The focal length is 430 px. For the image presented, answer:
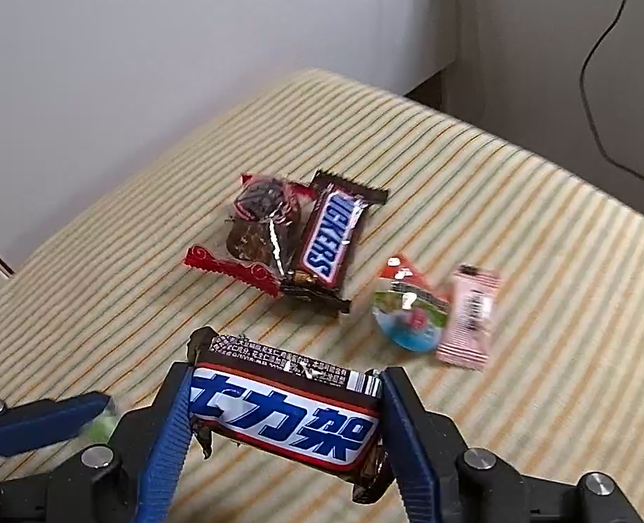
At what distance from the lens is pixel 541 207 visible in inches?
8.63

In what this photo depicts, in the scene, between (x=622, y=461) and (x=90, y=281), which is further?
(x=90, y=281)

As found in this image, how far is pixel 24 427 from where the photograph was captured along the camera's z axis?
0.120 meters

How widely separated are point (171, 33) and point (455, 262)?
265mm

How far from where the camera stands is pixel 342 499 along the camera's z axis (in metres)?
0.151

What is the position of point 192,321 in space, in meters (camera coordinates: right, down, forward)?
(-0.066, 0.031, 0.212)

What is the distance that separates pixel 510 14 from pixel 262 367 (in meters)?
0.549

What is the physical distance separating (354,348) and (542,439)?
94 mm

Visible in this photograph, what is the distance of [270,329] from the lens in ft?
0.666

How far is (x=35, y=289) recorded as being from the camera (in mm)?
247

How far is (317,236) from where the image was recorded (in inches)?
8.12

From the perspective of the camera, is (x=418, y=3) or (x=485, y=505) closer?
(x=485, y=505)

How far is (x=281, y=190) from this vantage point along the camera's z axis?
0.716 ft

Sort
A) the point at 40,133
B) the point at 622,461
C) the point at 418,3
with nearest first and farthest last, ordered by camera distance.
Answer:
1. the point at 622,461
2. the point at 40,133
3. the point at 418,3

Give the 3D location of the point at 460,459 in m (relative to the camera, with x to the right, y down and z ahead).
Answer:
(0.029, 0.039, 0.077)

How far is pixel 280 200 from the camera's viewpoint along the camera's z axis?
0.213 m

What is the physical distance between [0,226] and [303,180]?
0.232 metres

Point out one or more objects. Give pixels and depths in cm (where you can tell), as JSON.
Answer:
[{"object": "red-edged clear packet", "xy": [256, 236]}, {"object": "round colourful sweet", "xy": [408, 310], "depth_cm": 18.0}, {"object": "pink sachet", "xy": [469, 316], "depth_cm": 18.5}]
